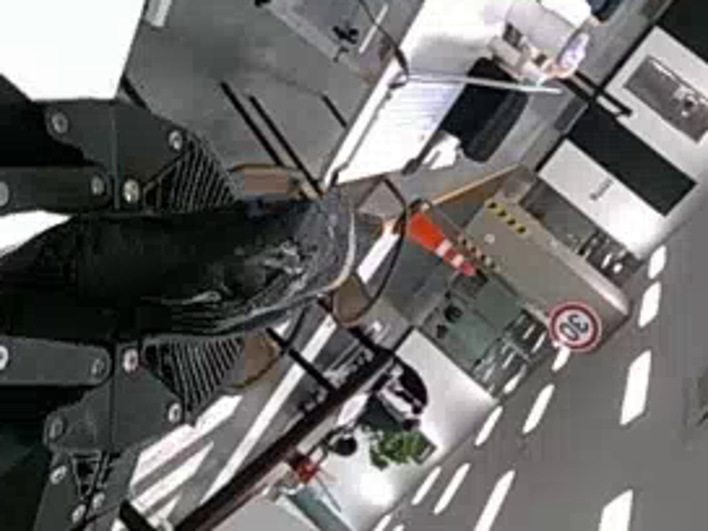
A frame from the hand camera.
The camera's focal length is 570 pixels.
Operator: So how far away from us is the surface at (555, 480) in this picture? Reply in plain English.
Robot: Around 4.91 meters.
Operator: Please tell me the depth of the surface at (511, 27) as seen from the camera. Reply in plain English.
Robot: The surface at (511, 27) sits about 1.34 meters away.
Operator: Estimate the camera's range to the surface at (691, 464). Reply in plain English.
Robot: Its depth is about 3.17 meters.
Operator: how much behind the surface at (639, 446) is the surface at (685, 313)
Reply in plain English.
Robot: About 1.21 meters.
